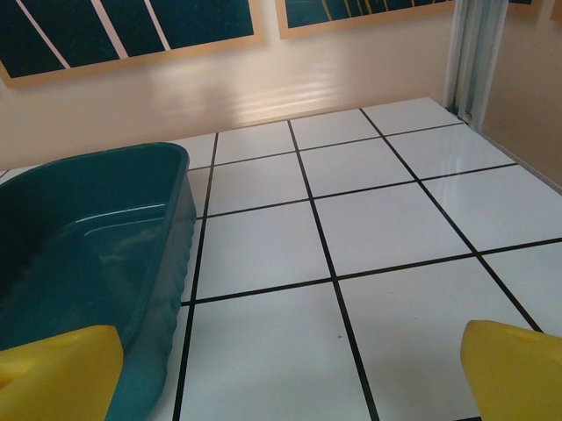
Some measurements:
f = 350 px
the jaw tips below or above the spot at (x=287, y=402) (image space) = above
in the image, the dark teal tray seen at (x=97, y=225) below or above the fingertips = above
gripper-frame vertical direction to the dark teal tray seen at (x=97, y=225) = down
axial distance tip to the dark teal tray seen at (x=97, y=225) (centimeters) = 21.7
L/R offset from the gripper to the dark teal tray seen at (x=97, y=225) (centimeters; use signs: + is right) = -17.6
